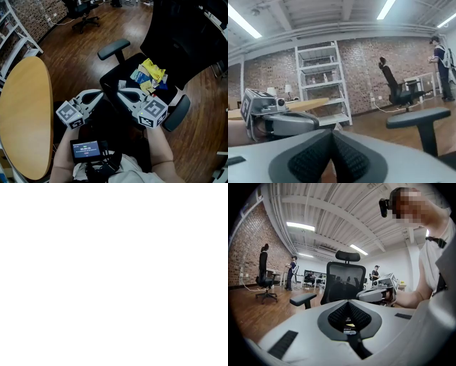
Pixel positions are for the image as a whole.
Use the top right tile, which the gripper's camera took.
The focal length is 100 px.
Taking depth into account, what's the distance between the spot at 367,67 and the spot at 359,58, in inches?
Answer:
about 14.2 in
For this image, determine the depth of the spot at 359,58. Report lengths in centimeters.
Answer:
about 273.7 cm
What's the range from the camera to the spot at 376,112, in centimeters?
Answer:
about 259.4 cm
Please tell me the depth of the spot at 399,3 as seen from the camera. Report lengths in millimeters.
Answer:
about 1904 mm
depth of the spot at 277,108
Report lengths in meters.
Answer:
about 0.174 m
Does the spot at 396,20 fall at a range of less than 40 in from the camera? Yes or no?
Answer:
no
